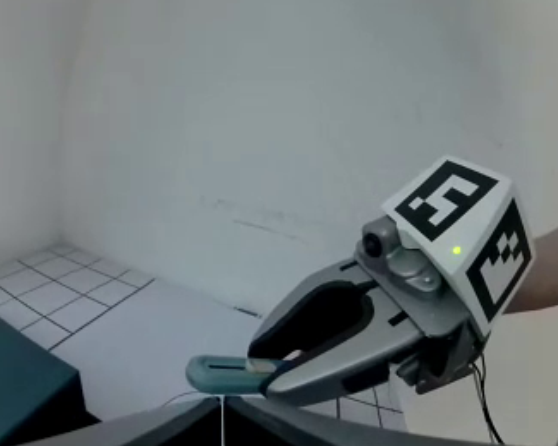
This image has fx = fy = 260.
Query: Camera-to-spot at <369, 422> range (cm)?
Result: 21.7
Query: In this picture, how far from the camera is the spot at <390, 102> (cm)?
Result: 32.6
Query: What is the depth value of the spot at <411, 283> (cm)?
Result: 14.6
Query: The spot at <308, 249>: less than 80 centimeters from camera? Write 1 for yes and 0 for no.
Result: 1
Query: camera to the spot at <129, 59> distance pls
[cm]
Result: 34.0
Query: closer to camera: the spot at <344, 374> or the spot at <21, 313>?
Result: spot at <344, 374>
